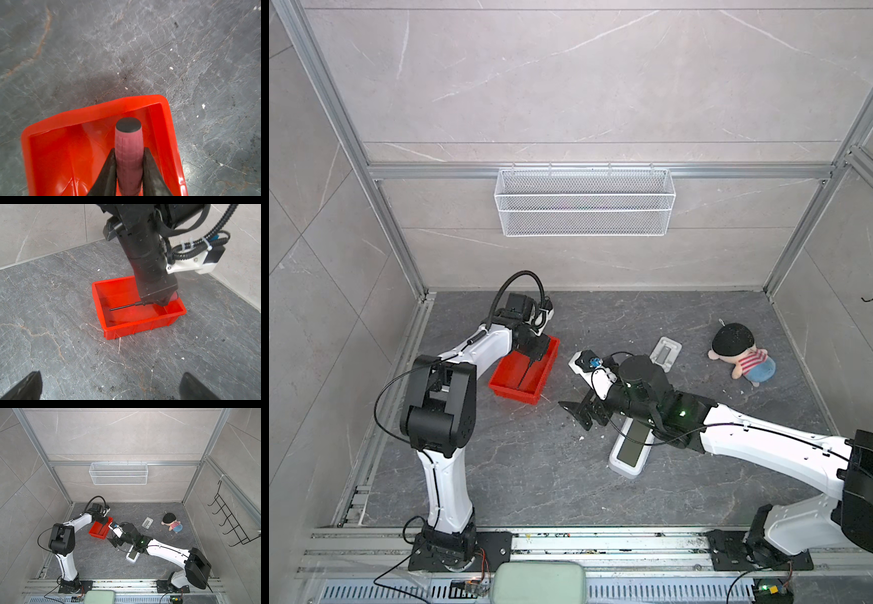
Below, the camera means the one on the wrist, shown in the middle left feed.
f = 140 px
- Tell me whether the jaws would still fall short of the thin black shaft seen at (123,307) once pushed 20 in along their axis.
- no
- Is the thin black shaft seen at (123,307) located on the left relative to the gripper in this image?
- no
